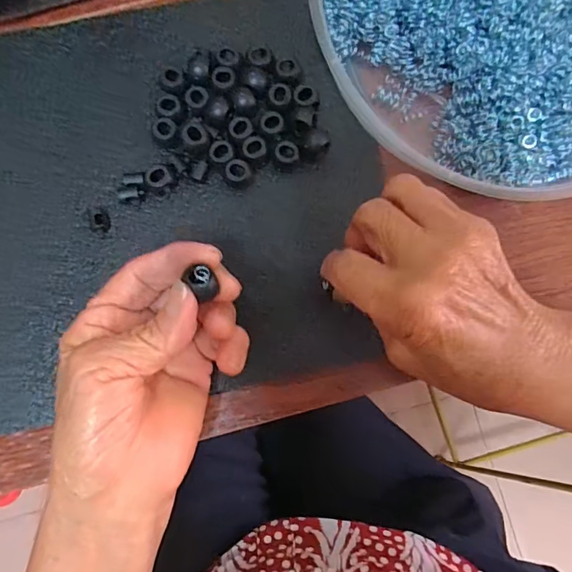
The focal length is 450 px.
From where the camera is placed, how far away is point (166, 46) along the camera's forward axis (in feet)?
0.946

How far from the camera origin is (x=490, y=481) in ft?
2.553

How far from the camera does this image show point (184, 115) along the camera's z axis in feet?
0.885

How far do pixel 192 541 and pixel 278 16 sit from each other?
0.370m

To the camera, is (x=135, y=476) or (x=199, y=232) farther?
(x=199, y=232)

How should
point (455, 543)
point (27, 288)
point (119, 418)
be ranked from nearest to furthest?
point (119, 418)
point (27, 288)
point (455, 543)

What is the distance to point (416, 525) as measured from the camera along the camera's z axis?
0.364m

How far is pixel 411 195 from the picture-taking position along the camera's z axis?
0.690 feet

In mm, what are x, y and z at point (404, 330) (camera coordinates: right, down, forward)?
(49, 18, 184)

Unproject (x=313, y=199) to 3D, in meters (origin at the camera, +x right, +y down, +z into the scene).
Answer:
(0.017, -0.054, 0.280)

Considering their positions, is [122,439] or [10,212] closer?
[122,439]

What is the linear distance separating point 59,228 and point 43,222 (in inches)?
0.40

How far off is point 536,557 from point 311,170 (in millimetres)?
797

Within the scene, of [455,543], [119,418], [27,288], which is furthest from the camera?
[455,543]

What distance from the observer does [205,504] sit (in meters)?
0.342

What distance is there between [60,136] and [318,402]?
22.9 centimetres

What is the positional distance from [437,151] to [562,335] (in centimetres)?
13.5

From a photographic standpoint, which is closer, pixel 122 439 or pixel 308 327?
pixel 122 439

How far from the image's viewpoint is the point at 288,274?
27.5cm

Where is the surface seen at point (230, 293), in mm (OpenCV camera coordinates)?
(-26, 3, 208)

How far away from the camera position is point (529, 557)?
74.8 centimetres

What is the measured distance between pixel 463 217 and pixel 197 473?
0.273m

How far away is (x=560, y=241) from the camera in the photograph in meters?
0.276
